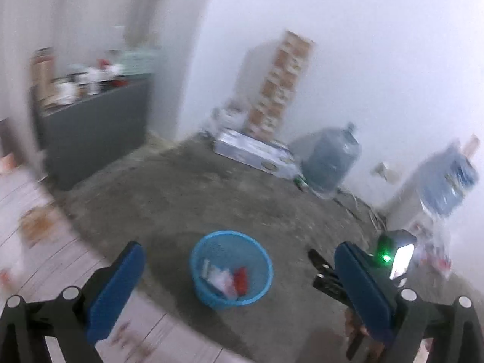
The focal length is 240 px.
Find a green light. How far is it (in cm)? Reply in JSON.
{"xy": [386, 257], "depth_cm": 19.9}
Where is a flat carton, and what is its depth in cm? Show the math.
Location: (256, 152)
Edges: (216, 136), (299, 169)
Span in pixels = sqrt((299 - 216)**2 + (169 - 136)**2) = 89 px
Physical span ~ 53.5 cm
Depth = focal length * physical span / span in pixels = 240 * 53.5 / 89 = 144.3 cm
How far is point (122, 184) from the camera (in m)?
1.011
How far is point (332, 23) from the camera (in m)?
1.038
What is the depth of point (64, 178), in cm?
82.5
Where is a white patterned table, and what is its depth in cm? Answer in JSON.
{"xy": [45, 240], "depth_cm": 28.9}
